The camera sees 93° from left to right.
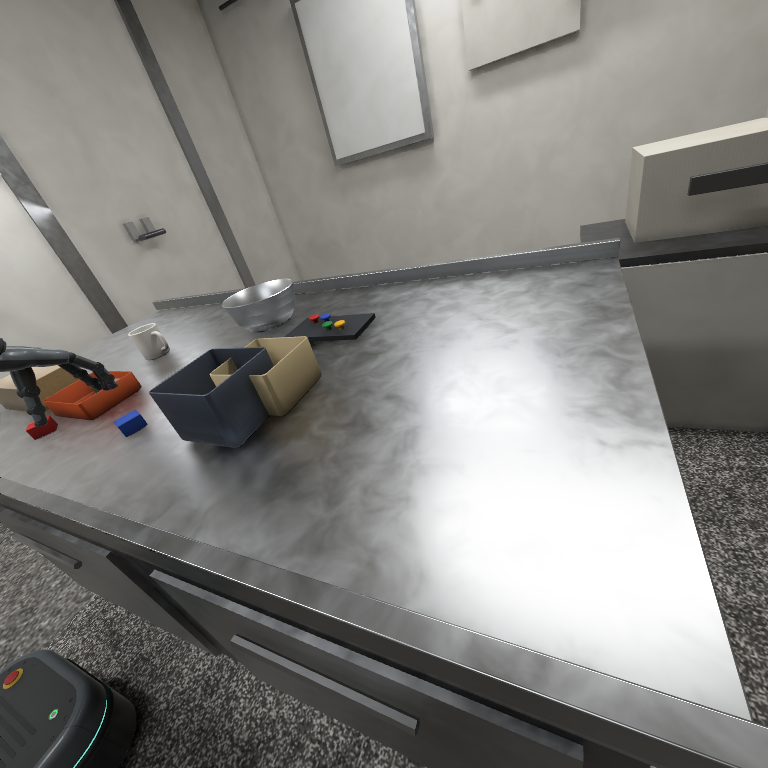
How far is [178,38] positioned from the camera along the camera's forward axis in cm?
311.0

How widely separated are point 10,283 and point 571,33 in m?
3.951

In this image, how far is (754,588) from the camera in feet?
3.250

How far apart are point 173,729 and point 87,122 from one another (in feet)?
11.192

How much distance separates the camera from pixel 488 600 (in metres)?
0.320

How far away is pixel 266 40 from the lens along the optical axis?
322.6 cm

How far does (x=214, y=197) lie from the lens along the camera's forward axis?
330.9 cm

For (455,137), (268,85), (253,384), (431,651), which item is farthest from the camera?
(268,85)

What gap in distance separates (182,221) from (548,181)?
310.4cm

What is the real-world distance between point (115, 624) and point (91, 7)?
12.358 feet

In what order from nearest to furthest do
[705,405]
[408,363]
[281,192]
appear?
[408,363] < [705,405] < [281,192]

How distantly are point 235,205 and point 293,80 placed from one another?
1238 millimetres

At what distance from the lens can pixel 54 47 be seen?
7.515 ft

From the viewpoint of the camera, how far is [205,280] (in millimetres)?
3278

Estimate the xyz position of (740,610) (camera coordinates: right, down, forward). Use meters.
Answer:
(0.944, 0.600, 0.959)

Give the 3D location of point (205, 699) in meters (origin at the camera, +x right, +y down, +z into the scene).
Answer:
(-0.538, 0.951, 1.091)

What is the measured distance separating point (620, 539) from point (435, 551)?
6.80 inches

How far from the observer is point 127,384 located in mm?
911

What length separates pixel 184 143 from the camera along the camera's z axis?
3042 millimetres

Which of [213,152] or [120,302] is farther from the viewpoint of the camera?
[213,152]

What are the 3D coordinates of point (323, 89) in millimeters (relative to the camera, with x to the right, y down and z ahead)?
(-533, -2593, 3187)

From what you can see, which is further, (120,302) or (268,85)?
(268,85)

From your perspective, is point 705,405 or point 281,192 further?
point 281,192
